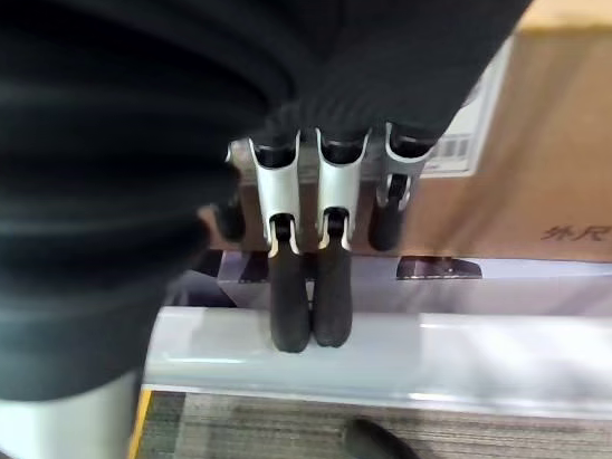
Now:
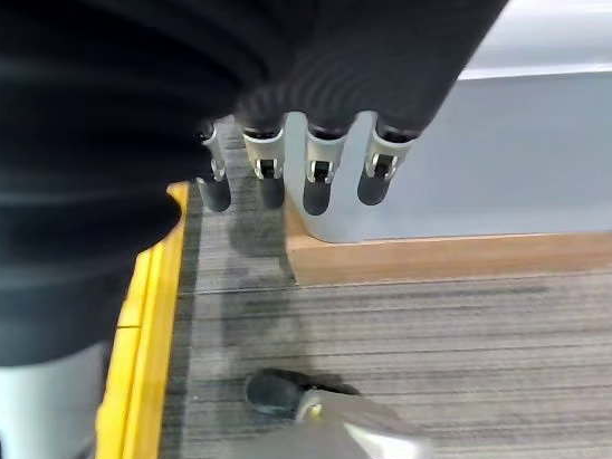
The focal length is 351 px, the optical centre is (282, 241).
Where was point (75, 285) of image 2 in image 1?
on the gripper
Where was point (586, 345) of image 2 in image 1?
out of view
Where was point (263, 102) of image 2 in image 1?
on the gripper
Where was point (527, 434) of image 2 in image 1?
out of view
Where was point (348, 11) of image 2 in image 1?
on the gripper
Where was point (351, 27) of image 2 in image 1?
on the gripper
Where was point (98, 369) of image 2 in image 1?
on the gripper
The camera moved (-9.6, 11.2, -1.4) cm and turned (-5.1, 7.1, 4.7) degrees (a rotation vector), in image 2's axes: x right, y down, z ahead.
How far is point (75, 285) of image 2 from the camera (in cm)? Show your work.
In image 1: it moves with the camera, so can't triangulate
Depth by eye ≈ 6.2 cm
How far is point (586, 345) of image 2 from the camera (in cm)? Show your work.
In image 1: out of view, so can't triangulate
Depth by eye ≈ 56.9 cm
